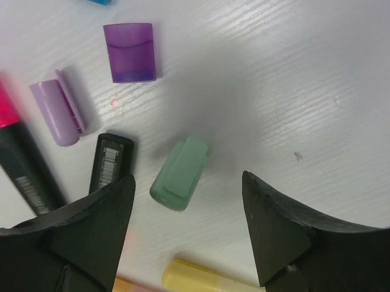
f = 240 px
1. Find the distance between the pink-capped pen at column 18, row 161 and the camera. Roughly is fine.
approx. 16 cm
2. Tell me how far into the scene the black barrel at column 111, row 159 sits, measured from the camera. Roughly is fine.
approx. 16 cm
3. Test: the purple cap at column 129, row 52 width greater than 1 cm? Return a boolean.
true
